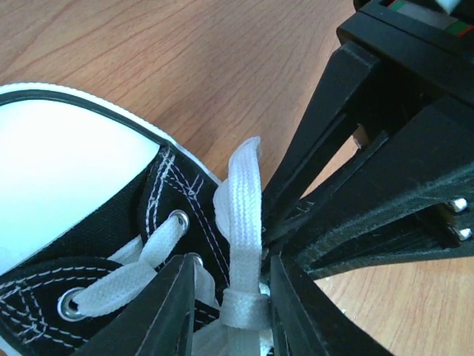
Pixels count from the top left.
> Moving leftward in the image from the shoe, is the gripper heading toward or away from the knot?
Away from.
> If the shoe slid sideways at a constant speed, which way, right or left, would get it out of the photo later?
Right.
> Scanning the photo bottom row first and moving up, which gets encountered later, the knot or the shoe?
The shoe.
